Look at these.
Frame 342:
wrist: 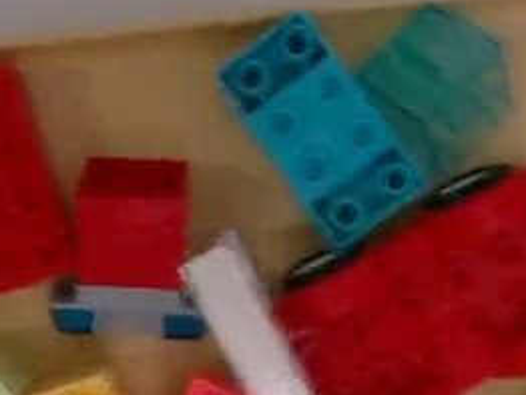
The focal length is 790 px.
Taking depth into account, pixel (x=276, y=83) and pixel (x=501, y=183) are 7 centimetres apart.
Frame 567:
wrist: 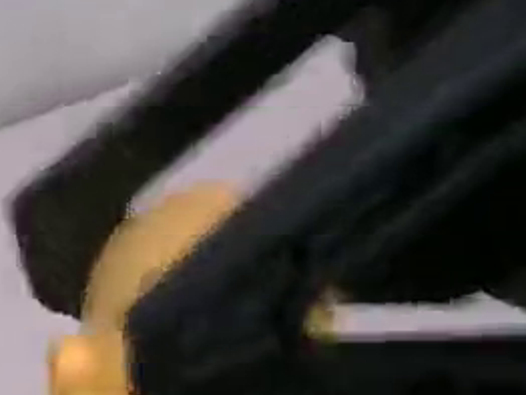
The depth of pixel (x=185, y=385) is 7 centimetres.
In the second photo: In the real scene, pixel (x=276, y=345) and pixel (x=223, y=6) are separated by 59 centimetres, point to point.
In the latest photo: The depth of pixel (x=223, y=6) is 64 centimetres.
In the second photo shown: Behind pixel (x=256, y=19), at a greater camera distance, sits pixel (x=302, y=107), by 49 centimetres.
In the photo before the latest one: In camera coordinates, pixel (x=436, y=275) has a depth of 24 centimetres.
